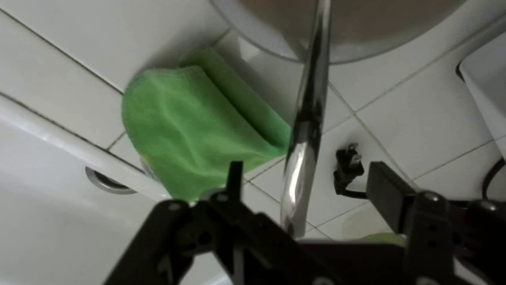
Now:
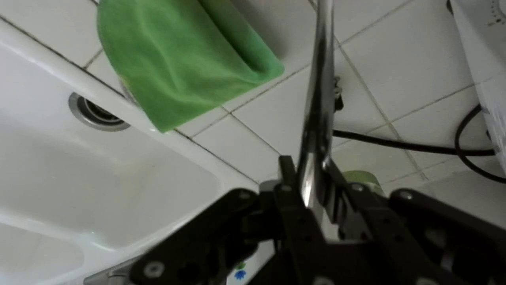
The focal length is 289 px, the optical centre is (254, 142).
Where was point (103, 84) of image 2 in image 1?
[124, 163]
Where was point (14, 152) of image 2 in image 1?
[30, 221]
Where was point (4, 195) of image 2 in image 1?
[19, 268]
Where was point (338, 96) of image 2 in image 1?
[358, 162]
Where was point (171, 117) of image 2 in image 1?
[191, 190]
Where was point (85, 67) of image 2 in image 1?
[108, 148]
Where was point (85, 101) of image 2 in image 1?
hidden
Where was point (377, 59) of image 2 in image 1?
[393, 123]
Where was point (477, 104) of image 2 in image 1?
[500, 158]
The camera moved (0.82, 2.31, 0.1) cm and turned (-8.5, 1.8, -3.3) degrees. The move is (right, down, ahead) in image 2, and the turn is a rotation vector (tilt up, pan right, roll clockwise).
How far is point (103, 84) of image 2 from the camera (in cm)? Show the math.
In image 1: (124, 163)
Lens distortion: small
Corrected for the turn = (124, 163) rotated by (8.5, -1.8, 3.3) degrees = (113, 112)
Parallax in y = 112 - 84 = 28 px
Pixels from centre = 112 - 142 = -30 px
Depth = (focal length * move down - pixels from centre * move ahead) / parallax = (289 * 2.31 - (-30) * 0.1) / 28 = (667.59 - (-3)) / 28 = 670.59 / 28 = 23.9 cm
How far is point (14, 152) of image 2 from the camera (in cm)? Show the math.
In image 1: (30, 221)
Lens distortion: small
Corrected for the turn = (30, 221) rotated by (8.5, -1.8, 3.3) degrees = (18, 165)
Parallax in y = 165 - 152 = 13 px
Pixels from centre = 165 - 142 = 23 px
Depth = (focal length * move down - pixels from centre * move ahead) / parallax = (289 * 2.31 - 23 * 0.1) / 13 = (667.59 - 2.3) / 13 = 665.29 / 13 = 51.2 cm
